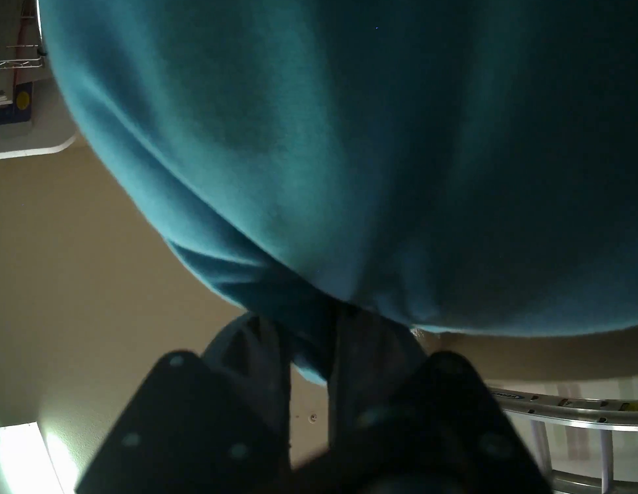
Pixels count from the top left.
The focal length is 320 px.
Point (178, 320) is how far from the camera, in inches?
It's roughly 65.7 in from the lens.
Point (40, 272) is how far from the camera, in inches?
It's roughly 49.9 in from the lens.
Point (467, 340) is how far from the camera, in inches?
It's roughly 85.8 in from the lens.
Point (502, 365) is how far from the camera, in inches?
It's roughly 63.4 in from the lens.
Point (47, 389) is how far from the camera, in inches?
It's roughly 48.0 in from the lens.
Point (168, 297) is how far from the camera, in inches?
It's roughly 65.4 in from the lens.
